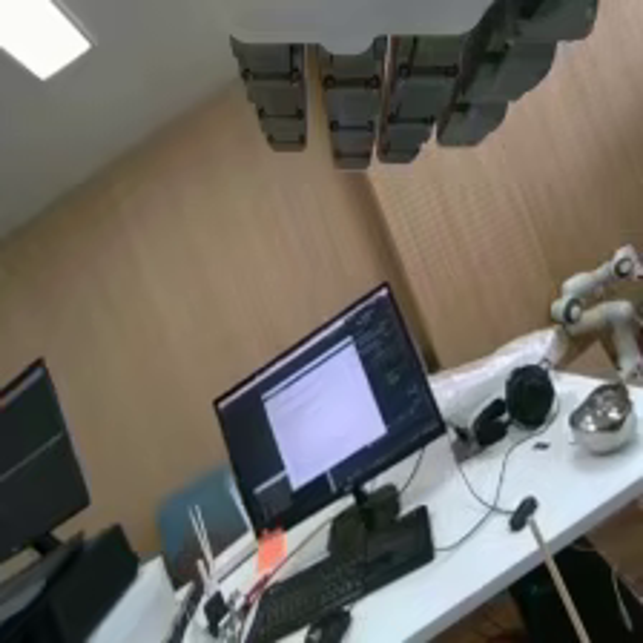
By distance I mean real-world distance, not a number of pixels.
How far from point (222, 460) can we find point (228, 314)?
749 mm

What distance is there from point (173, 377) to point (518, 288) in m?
2.30

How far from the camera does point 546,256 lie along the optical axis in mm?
2657

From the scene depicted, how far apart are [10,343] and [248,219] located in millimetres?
1786

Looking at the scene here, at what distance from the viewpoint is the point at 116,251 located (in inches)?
106.45

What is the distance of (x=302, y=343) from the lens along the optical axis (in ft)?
3.46

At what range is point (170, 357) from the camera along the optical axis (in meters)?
2.69

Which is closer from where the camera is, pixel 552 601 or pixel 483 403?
pixel 552 601

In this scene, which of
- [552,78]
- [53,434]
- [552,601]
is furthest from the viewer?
[552,78]

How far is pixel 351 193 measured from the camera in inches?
106.30

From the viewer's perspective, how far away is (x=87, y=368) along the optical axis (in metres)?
2.69

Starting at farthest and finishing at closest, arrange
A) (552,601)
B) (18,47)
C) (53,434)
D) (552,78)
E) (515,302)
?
1. (552,78)
2. (515,302)
3. (18,47)
4. (53,434)
5. (552,601)

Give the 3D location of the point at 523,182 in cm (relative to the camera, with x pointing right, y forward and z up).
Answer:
(135.2, 266.6, 70.7)

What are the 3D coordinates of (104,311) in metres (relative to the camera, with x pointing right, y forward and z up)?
(-1.528, 2.706, 0.043)

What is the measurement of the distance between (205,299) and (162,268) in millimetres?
343

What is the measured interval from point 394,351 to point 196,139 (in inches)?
87.93

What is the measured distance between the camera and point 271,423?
105.1 centimetres

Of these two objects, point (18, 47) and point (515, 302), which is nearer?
point (18, 47)

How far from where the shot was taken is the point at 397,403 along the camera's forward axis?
996 millimetres

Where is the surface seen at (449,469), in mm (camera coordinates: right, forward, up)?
(317, 1008, -290)

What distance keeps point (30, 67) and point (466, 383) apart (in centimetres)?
189.4

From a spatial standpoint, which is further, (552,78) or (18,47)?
(552,78)

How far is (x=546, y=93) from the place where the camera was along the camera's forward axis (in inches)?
105.43
